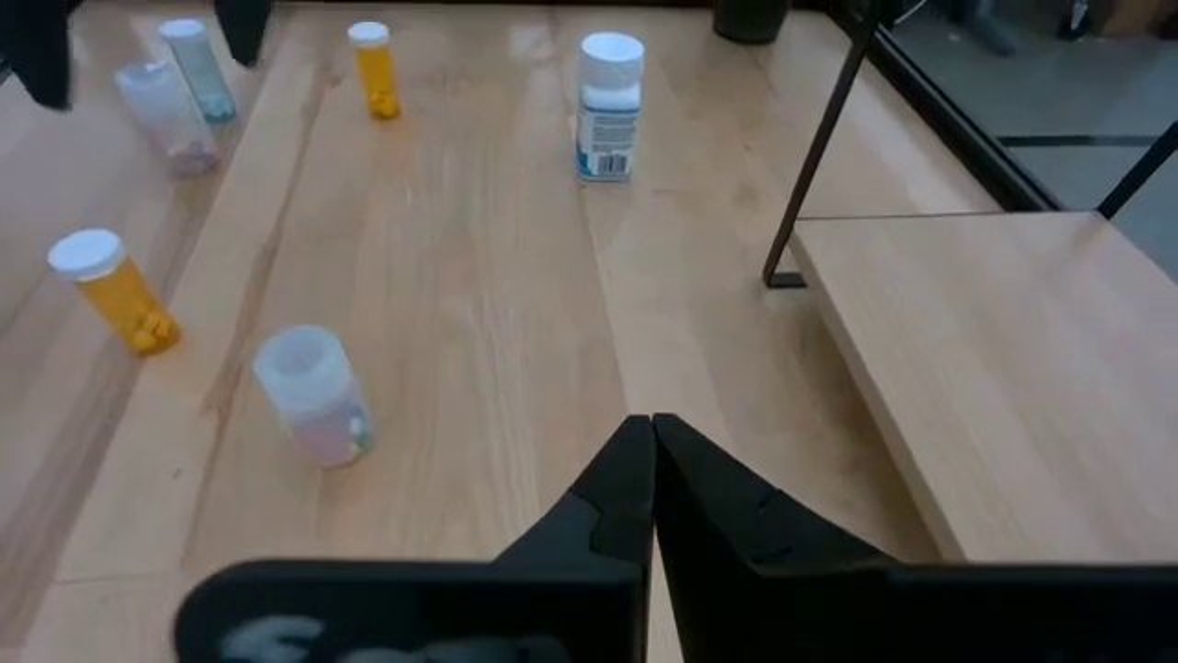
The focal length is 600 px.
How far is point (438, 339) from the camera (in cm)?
31.2
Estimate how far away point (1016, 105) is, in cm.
228.0
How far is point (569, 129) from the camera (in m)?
0.450
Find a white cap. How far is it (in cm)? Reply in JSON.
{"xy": [87, 251], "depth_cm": 25.2}
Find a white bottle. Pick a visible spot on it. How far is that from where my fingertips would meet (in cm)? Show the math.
Where the fingertips would meet: pixel (649, 436), depth ≈ 10.9 cm
White bottle: pixel (612, 52), depth ≈ 35.8 cm
Ahead = object depth - fingertip depth = 35.8 - 10.9 = 24.9 cm
Right of the fingertips ≈ 0.2 cm
Down from the fingertips ≈ -18.8 cm
Straight-line distance = sqrt(ahead^2 + right^2 + down^2) = sqrt(24.9^2 + 0.2^2 + (-18.8)^2) = 31.2 cm
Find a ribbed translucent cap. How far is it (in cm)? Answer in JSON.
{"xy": [300, 360], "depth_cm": 22.6}
